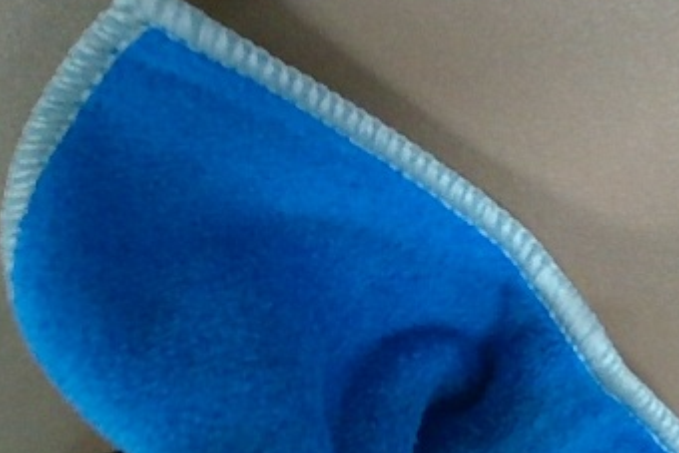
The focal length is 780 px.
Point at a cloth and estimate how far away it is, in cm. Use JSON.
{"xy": [286, 310], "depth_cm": 13.2}
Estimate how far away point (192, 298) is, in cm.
12.8
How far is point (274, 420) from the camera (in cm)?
12.4
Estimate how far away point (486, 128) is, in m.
0.139
